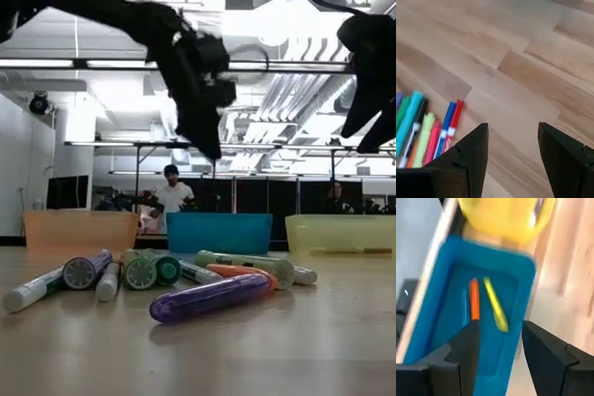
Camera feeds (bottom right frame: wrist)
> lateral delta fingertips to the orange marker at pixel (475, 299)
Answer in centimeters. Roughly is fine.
My estimate is 3 cm left.
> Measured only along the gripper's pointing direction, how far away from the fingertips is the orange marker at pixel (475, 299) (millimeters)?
Close to 167 mm.
